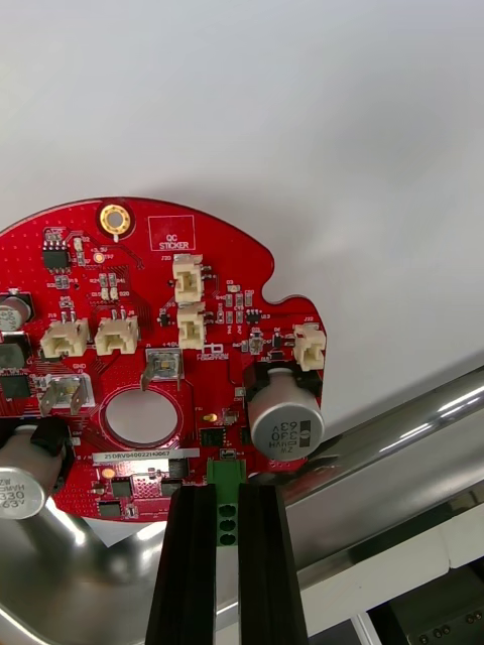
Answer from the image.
The round red circuit board at 151,353 is at a depth of 10.0 centimetres.
The distance between the lens and point 409,445 is 14.8 centimetres.
Of point 223,135 and point 371,375, the one farther from the camera is point 371,375.
The distance of point 409,445 from the round red circuit board at 151,353 is about 10.7 centimetres.
Point 270,334 appears at a camera distance of 10.3 centimetres.
The z-distance from the camera to point 212,99 is 10.1 centimetres.
